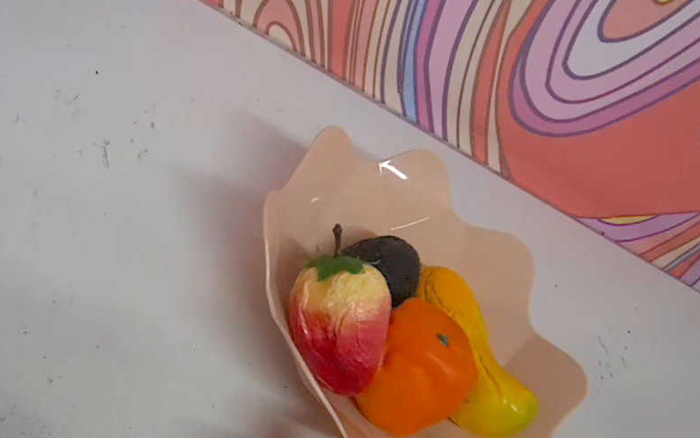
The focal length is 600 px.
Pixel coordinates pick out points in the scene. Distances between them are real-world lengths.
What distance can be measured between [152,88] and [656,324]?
589 millimetres

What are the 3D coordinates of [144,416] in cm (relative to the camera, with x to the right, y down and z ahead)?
(-10.8, 9.8, 30.0)

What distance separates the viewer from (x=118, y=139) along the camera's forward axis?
39.8cm

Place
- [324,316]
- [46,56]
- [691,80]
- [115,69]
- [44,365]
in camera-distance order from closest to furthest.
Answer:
[44,365] < [324,316] < [46,56] < [115,69] < [691,80]

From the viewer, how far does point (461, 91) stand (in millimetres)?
691

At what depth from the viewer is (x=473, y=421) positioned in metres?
0.406

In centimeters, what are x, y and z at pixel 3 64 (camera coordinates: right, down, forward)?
(-22.5, -9.8, 36.7)

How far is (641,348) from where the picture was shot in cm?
70.3

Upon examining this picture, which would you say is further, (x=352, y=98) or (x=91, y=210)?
(x=352, y=98)

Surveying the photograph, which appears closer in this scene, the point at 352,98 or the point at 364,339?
the point at 364,339

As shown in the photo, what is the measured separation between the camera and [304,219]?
0.423 metres

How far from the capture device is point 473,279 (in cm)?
50.4

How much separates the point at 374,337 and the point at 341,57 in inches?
14.41

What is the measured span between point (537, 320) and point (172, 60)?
38.9 centimetres

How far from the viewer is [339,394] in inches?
14.07

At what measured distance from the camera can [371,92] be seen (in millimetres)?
678

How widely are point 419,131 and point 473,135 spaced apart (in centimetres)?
9.0

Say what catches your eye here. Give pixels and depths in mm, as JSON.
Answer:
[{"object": "peach-pink fruit bowl", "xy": [379, 184], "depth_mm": 474}]
